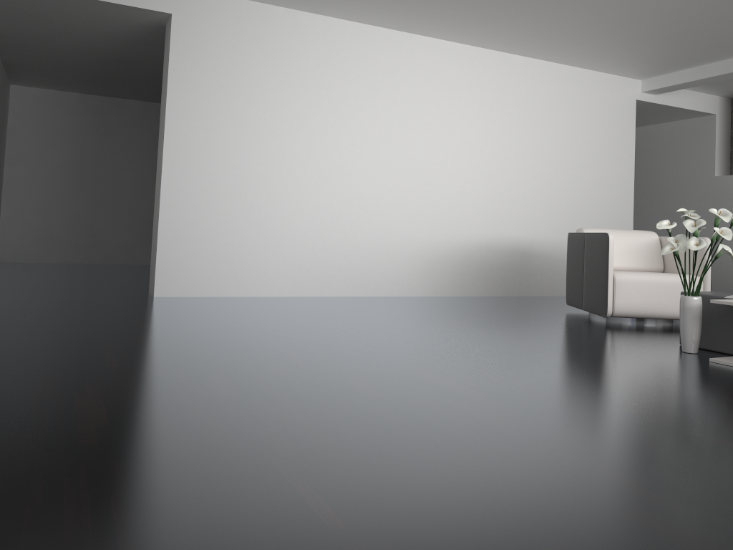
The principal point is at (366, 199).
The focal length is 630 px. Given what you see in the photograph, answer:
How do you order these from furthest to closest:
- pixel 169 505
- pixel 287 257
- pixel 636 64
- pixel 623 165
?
pixel 623 165, pixel 636 64, pixel 287 257, pixel 169 505

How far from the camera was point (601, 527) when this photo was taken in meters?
1.28

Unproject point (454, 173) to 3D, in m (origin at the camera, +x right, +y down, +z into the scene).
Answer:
(0.87, -0.25, 6.19)

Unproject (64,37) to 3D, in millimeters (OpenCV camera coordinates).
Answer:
(-2808, -1505, 5867)

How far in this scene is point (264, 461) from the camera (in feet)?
5.12

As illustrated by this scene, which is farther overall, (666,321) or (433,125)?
(433,125)

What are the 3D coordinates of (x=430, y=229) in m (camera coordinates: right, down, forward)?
(0.62, 0.29, 6.05)

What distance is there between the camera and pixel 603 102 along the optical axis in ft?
23.2

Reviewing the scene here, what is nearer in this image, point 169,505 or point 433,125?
point 169,505

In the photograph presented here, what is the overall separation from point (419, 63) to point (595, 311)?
9.20ft

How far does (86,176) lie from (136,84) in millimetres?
1612

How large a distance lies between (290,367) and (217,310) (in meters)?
1.83

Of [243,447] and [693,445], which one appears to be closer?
[243,447]

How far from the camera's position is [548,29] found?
572cm

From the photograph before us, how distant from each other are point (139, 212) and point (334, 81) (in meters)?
4.34

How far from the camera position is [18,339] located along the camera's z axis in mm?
2968

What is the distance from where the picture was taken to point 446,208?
20.1 ft

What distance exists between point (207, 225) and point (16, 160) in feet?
14.4

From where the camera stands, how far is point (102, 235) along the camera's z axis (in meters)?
8.48

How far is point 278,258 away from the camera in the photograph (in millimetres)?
5390

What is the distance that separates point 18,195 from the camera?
8.07 meters

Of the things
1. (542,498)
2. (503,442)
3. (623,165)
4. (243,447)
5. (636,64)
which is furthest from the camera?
(623,165)

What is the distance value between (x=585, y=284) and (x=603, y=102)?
2943 mm
